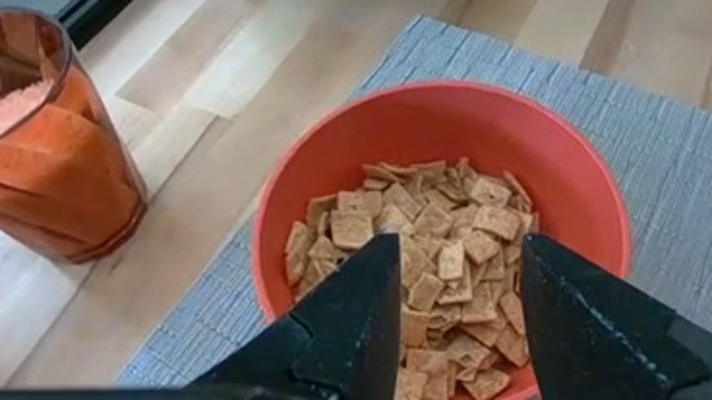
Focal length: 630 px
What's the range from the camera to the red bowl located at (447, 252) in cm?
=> 27.3
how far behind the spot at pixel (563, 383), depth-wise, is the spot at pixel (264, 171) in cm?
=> 28.5
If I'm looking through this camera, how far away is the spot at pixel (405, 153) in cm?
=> 31.3
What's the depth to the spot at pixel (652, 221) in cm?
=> 31.5
